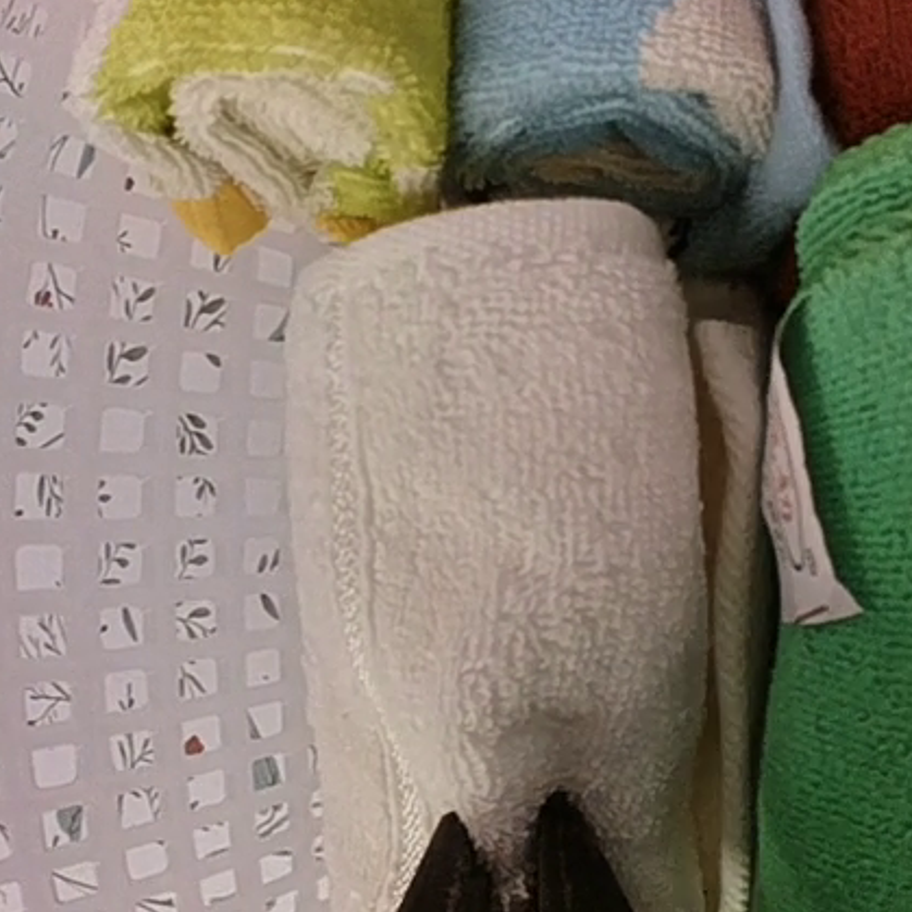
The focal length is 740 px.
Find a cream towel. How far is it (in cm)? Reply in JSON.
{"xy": [499, 549], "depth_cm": 8.2}
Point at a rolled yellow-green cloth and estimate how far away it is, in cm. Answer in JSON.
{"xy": [270, 62], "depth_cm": 7.3}
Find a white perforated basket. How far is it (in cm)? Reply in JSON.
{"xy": [18, 488], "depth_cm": 9.0}
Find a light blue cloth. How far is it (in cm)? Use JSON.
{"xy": [610, 51], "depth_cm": 7.7}
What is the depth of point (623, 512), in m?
0.083
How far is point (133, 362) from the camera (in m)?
0.105
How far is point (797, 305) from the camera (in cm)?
7.2
